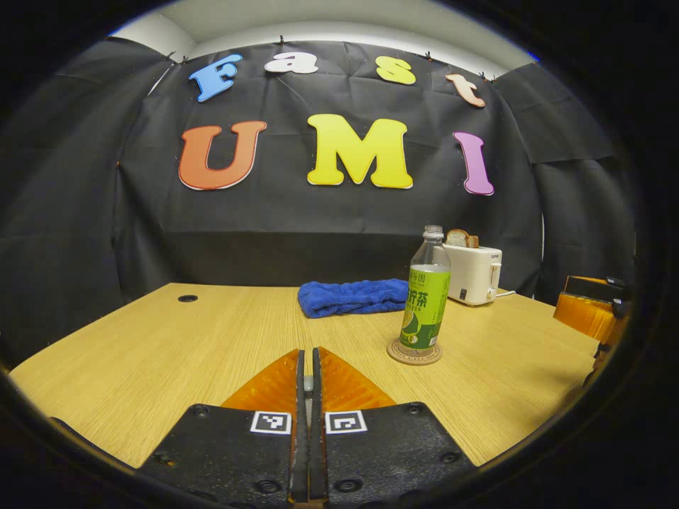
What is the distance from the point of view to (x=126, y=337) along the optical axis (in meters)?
0.215

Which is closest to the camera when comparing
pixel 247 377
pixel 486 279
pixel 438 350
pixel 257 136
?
pixel 247 377

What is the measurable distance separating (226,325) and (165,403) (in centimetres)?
22.6

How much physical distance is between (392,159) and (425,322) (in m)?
0.589

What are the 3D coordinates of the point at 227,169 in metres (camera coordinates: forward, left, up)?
(0.580, 0.329, 0.299)

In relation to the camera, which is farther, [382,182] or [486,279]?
[382,182]

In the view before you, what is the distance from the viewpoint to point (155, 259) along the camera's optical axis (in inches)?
21.68

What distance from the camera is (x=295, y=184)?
2.019 ft

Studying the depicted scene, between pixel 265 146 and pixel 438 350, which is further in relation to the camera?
pixel 265 146

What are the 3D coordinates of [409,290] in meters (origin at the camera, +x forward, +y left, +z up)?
(0.287, -0.094, -0.053)

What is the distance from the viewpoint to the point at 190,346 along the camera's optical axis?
0.253m

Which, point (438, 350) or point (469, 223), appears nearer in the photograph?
point (438, 350)

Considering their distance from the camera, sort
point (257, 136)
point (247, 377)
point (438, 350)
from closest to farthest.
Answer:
point (247, 377)
point (438, 350)
point (257, 136)

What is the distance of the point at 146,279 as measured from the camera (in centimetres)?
55.1

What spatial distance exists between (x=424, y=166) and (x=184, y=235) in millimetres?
802

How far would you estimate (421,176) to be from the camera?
667mm

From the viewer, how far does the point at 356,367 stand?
10.29 inches

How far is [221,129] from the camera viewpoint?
57.6 cm

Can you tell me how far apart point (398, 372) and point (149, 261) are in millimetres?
772

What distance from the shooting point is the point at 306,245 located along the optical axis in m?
0.625

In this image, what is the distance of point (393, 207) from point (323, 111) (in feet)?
1.427

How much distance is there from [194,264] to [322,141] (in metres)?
0.581

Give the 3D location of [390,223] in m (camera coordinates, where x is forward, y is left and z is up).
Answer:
(0.657, -0.152, 0.103)
